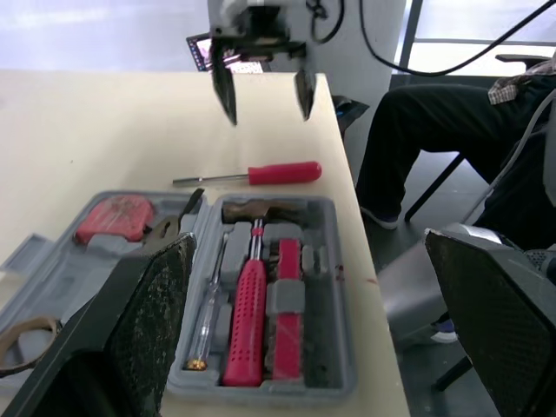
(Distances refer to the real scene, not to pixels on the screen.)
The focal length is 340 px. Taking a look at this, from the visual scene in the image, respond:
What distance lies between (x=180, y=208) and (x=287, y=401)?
210 millimetres

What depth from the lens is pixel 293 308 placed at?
241 millimetres

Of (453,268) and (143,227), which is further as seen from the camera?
(143,227)

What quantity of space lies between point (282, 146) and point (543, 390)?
16.54 inches

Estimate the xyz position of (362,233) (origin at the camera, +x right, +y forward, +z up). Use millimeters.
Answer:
(80, 331, -23)

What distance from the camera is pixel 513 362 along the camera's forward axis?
0.217 feet

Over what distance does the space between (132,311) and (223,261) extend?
0.221 m

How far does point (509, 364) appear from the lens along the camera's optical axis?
67mm

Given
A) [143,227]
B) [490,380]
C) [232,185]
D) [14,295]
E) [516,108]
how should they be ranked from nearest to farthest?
1. [490,380]
2. [14,295]
3. [143,227]
4. [232,185]
5. [516,108]

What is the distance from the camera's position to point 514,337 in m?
0.066

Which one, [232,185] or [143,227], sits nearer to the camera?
[143,227]

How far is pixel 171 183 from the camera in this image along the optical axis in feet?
1.276

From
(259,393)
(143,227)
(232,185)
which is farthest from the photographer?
(232,185)

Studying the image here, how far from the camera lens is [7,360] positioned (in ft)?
0.705

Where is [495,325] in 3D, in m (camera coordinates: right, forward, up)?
(0.046, 0.072, -0.025)

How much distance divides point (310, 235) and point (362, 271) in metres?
0.056

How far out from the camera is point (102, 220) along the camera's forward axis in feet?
1.037

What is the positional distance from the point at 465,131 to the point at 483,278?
1.102 metres

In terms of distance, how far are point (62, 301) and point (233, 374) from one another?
0.148 meters

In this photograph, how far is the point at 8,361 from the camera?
0.704 ft

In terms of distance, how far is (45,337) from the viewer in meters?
0.227

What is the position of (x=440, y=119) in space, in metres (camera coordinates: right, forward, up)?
(0.488, 1.039, 0.277)

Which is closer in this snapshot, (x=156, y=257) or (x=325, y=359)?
(x=156, y=257)
